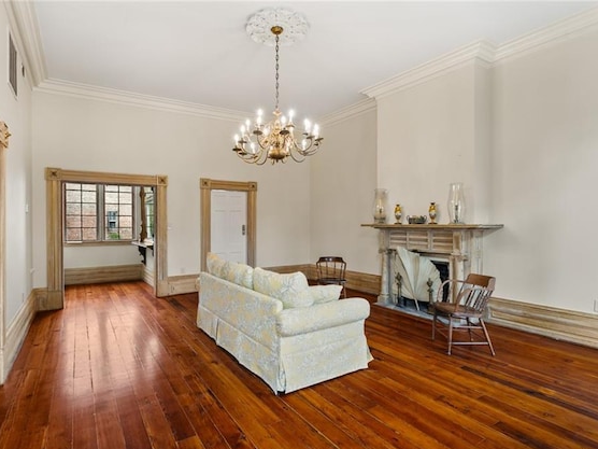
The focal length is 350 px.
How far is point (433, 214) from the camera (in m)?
5.000
